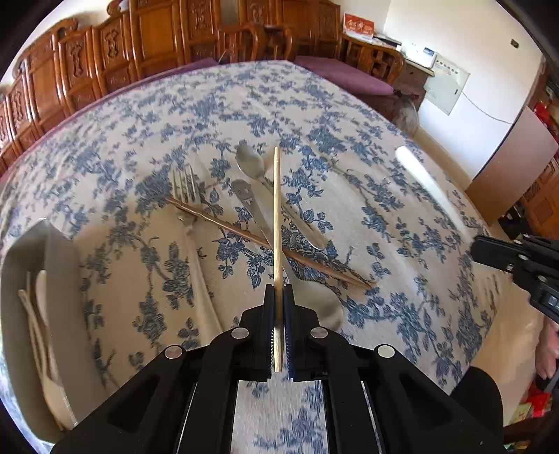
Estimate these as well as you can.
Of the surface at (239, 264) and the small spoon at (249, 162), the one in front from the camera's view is the surface at (239, 264).
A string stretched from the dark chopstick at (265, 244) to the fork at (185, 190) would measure 106 mm.
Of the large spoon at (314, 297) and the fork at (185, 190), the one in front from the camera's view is the large spoon.
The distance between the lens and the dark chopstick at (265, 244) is 184 mm.
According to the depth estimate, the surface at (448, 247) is 204 mm from the camera.
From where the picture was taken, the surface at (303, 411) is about 118 mm away.
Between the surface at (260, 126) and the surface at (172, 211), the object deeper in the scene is the surface at (260, 126).
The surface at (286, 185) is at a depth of 223 mm.
